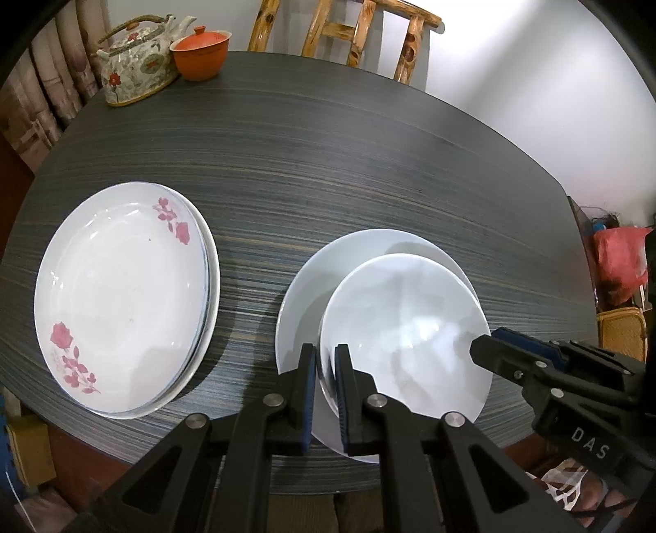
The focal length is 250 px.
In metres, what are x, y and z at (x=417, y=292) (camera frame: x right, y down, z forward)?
(0.058, 0.006, 0.147)

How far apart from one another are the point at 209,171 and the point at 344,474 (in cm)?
30.4

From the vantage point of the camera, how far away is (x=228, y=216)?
0.20 meters

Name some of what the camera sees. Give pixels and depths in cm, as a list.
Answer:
- dark striped table (328, 164): 24.3 cm
- larger plate (299, 295): 13.8 cm

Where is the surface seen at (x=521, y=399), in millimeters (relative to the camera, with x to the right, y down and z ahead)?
(259, 153, 228)

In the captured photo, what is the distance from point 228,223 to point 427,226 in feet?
0.66

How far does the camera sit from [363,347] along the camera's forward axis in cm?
14.3

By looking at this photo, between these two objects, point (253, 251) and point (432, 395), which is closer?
point (432, 395)

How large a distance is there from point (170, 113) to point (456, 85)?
2.246 ft

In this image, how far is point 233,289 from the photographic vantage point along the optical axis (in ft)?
0.62

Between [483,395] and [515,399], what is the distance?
188 millimetres

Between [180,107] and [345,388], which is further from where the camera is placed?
[180,107]

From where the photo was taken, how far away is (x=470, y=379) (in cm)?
13.6

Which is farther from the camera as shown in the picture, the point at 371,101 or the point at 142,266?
the point at 371,101

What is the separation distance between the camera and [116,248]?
0.15 meters

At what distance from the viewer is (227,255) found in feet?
0.64

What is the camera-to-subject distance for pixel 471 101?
1.594ft

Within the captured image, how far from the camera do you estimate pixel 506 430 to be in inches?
8.33
